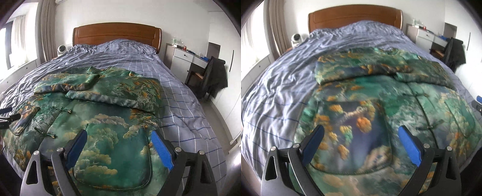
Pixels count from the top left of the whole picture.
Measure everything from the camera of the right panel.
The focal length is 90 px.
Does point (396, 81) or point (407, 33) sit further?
point (407, 33)

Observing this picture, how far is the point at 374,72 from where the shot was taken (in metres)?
0.256

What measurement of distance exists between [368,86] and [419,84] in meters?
0.153

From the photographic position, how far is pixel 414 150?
65 millimetres

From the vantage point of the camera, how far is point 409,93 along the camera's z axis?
20.6 centimetres

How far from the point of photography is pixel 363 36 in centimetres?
91.0

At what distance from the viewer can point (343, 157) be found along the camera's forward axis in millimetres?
112

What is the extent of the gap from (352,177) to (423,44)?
6.551 feet

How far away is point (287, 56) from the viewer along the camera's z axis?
507 mm

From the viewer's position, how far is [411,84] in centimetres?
23.5

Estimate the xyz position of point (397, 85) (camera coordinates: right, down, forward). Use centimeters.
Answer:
(9.3, -3.8, 22.4)

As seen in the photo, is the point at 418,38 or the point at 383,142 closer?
the point at 383,142

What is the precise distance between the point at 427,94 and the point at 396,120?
5.26 inches

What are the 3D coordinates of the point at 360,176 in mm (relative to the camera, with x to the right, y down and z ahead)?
(0, 100, 92)

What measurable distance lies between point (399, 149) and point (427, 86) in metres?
0.215

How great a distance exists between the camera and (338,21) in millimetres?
1167
